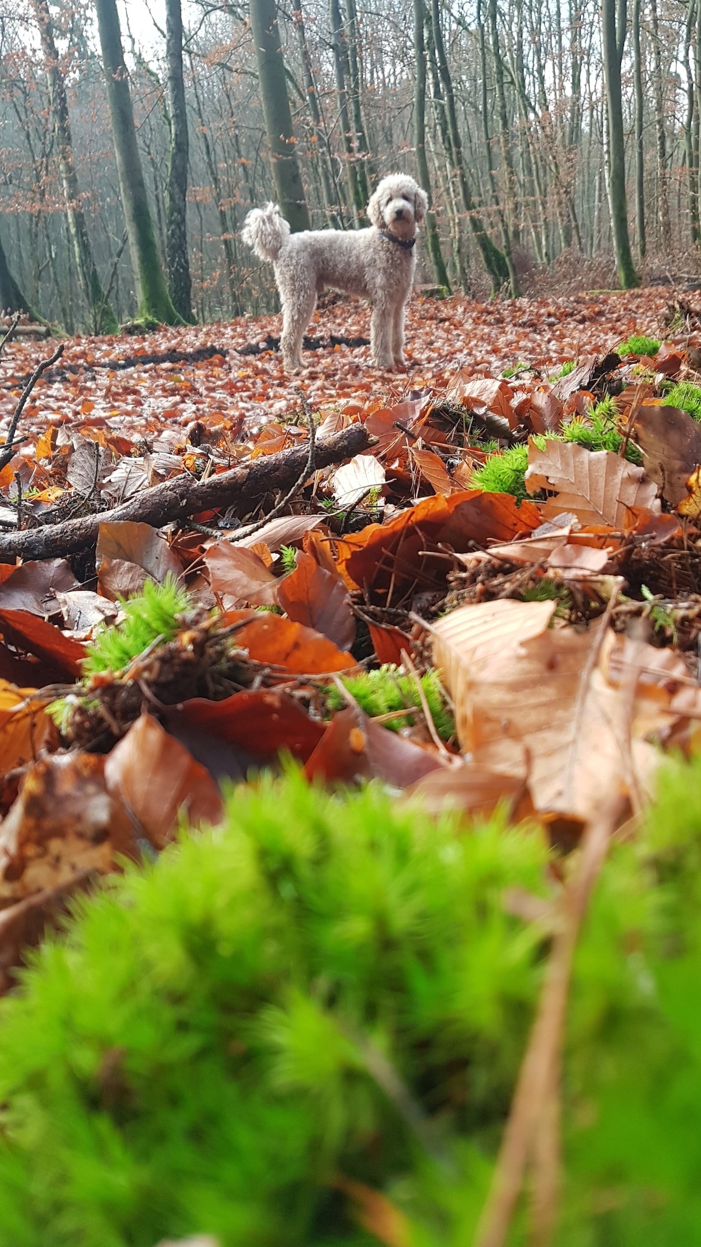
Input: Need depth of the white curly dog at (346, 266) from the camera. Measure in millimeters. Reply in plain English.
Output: Seen from the camera, the white curly dog at (346, 266) lies at a depth of 2406 millimeters.
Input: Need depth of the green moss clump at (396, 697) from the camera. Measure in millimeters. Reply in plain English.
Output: Seen from the camera, the green moss clump at (396, 697) lies at a depth of 357 millimeters.
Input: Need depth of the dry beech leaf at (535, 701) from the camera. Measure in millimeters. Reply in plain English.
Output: Seen from the camera, the dry beech leaf at (535, 701) lies at a depth of 304 millimeters.
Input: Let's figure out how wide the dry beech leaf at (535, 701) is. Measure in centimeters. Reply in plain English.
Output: For the dry beech leaf at (535, 701), the width is 5.6 centimeters.
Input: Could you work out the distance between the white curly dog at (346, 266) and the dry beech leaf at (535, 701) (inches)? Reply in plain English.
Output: distance from the white curly dog at (346, 266) to the dry beech leaf at (535, 701) is roughly 90.5 inches
